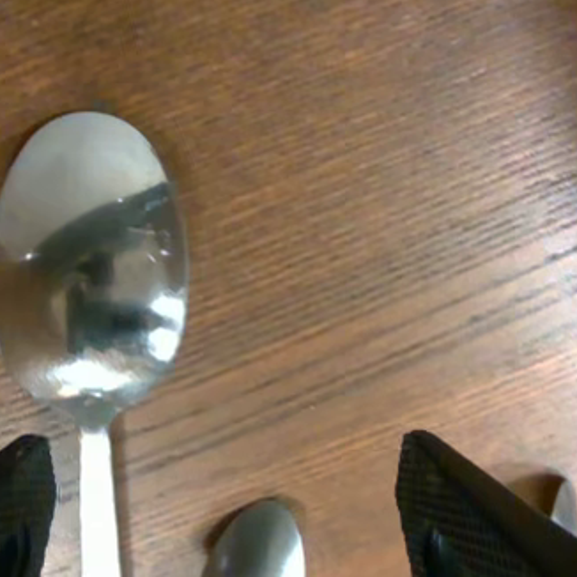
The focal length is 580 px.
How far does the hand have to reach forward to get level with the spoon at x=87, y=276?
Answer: 3.6 cm
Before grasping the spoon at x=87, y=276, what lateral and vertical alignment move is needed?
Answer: left 2.9 cm, up 1.6 cm
